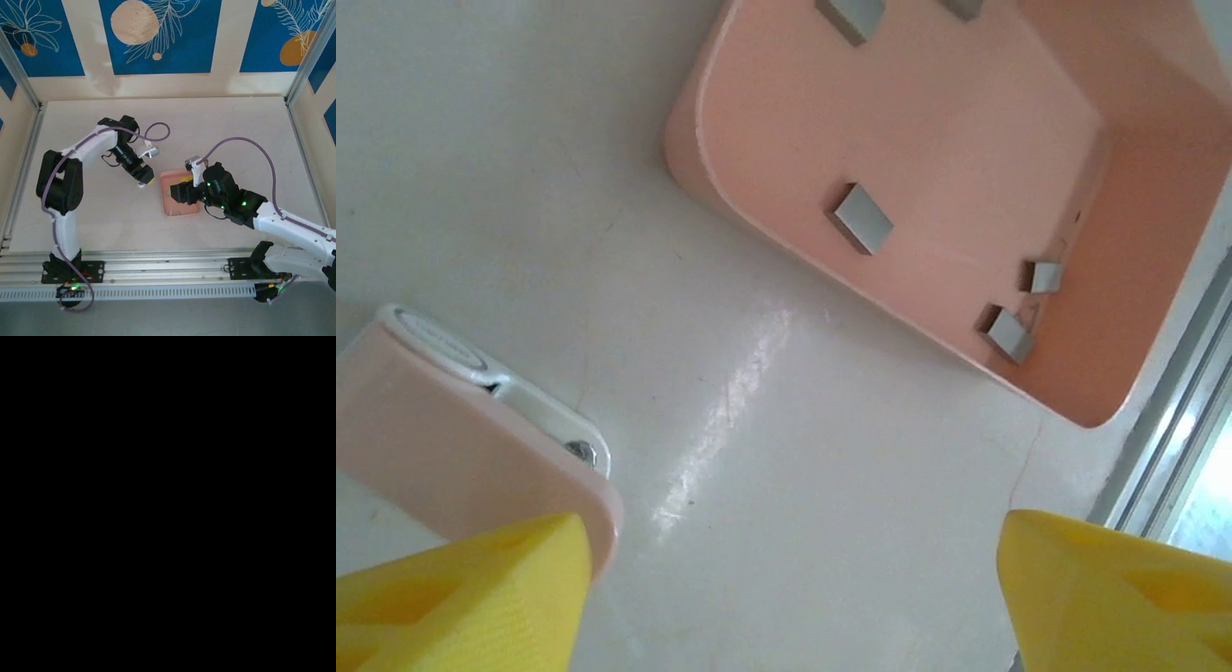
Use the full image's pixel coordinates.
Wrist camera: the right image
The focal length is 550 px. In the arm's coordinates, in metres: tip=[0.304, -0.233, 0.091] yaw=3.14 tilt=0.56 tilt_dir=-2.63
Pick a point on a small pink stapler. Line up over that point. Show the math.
Small pink stapler: at (459, 428)
Going straight down, the gripper lands at: (669, 416)
Gap right in the picture ≈ -0.050 m
Gap up in the picture ≈ 0.017 m, ignoring height (the point only appears below the landing spot because of the viewpoint)
Picture right, in the arm's axes = (cos(yaw), sin(yaw)) = (cos(3.14), sin(3.14)) = (-1.000, 0.002)
Picture up, in the arm's axes = (-sin(yaw), cos(yaw)) = (-0.002, -1.000)
Move = gap right × picture right + gap up × picture up = -0.050 × (-1.000, 0.002) + 0.017 × (-0.002, -1.000) = (0.050, -0.017) m
New position = tip + move = (0.304, -0.233) + (0.050, -0.017) = (0.354, -0.250) m
Length of the move = √(0.050² + (-0.017)²) = 0.053 m
Lined up to begin with (within 0.02 m)? 0.053 ≥ 0.02, so no
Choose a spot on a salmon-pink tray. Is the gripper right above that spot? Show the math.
Salmon-pink tray: at (953, 156)
Going straight down, the gripper lands at: (669, 416)
Gap right in the picture ≈ 0.102 m
Gap up in the picture ≈ 0.075 m
Picture right, in the arm's axes = (cos(yaw), sin(yaw)) = (cos(3.14), sin(3.14)) = (-1.000, 0.002)
Picture up, in the arm's axes = (-sin(yaw), cos(yaw)) = (-0.002, -1.000)
Move = gap right × picture right + gap up × picture up = 0.102 × (-1.000, 0.002) + 0.075 × (-0.002, -1.000) = (-0.102, -0.075) m
New position = tip + move = (0.304, -0.233) + (-0.102, -0.075) = (0.202, -0.308) m
Length of the move = √((-0.102)² + (-0.075)²) = 0.127 m
Lined up (within 0.02 m)? 0.127 ≥ 0.02, so no
